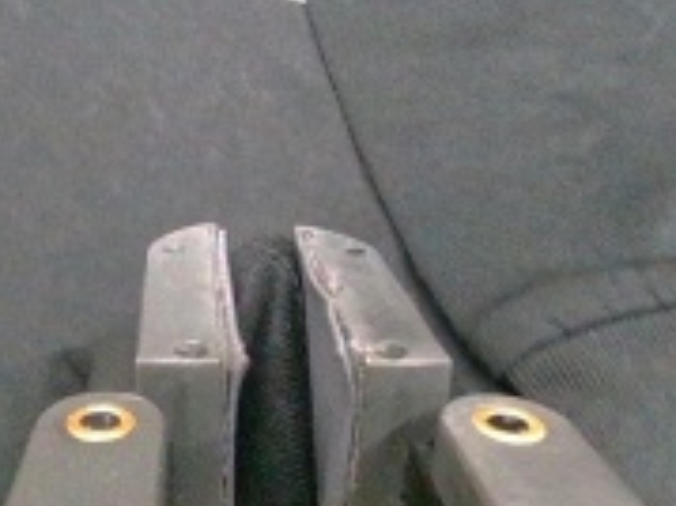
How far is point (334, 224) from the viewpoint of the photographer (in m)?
0.15

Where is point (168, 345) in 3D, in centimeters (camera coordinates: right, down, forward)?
(-1.8, 1.0, 8.3)

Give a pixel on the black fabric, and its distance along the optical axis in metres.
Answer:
(553, 47), 0.180 metres

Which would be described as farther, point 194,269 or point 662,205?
point 662,205

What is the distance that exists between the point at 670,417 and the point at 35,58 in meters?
0.13

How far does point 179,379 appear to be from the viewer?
0.08 m

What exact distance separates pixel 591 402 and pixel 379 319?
0.06 metres

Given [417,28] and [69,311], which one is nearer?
[69,311]

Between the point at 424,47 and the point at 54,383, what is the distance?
106 millimetres

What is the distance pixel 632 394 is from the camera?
0.439 ft

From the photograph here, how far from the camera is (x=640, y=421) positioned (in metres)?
0.13

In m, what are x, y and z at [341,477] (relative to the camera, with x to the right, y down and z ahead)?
(0.000, 0.023, 0.086)

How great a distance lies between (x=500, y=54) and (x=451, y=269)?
0.06 metres

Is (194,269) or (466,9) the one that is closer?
(194,269)

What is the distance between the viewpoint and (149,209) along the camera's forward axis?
5.63 inches

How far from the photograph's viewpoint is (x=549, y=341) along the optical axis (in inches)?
5.39

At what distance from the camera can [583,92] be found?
17.4 cm

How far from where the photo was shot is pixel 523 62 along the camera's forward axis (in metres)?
0.18
